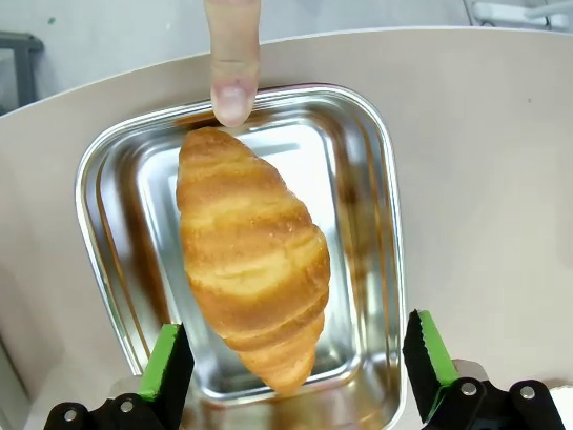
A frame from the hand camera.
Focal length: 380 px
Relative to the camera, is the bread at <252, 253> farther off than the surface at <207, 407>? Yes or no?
No
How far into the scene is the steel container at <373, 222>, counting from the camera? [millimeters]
172 mm
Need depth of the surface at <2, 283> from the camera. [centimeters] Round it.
18 cm
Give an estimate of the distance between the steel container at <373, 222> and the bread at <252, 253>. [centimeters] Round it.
6 cm
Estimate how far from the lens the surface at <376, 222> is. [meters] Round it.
0.17 m
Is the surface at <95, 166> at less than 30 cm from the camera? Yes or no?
Yes
